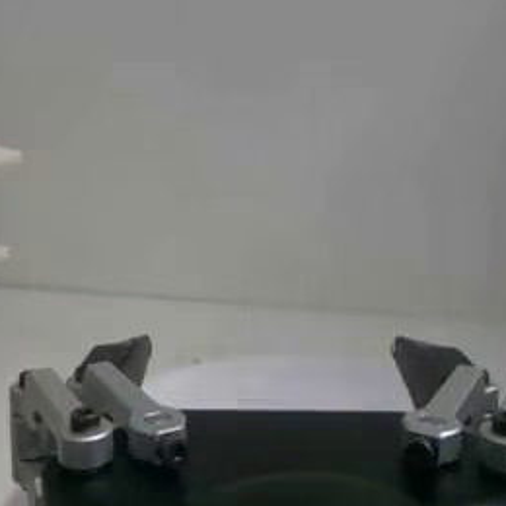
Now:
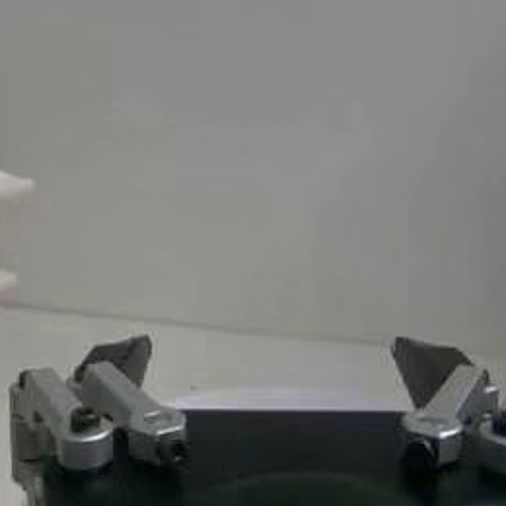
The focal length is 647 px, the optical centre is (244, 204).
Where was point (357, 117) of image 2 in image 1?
[355, 87]
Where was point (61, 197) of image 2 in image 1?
[59, 176]
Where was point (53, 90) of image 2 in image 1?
[47, 68]
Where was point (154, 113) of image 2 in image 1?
[150, 89]
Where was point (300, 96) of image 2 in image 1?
[297, 66]
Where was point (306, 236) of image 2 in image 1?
[307, 209]
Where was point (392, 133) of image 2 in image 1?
[391, 102]
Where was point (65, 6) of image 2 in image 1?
out of view
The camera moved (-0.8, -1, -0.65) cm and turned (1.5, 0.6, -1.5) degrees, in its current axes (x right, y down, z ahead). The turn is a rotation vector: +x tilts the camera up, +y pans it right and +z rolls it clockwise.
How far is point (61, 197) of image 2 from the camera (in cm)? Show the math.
Same point in image 1: (59, 176)
Lens distortion: small
Corrected for the turn = (59, 176) rotated by (-1.5, -0.6, 1.5) degrees = (52, 188)
Disparity in x = 52 - 61 = -9 px, too small to triangulate
Depth by eye ≈ 69.8 cm
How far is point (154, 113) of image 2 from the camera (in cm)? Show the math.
Same point in image 1: (150, 89)
Lens distortion: small
Corrected for the turn = (150, 89) rotated by (-1.5, -0.6, 1.5) degrees = (146, 104)
Disparity in y = 104 - 113 = -9 px, too small to triangulate
Depth by eye ≈ 67.6 cm
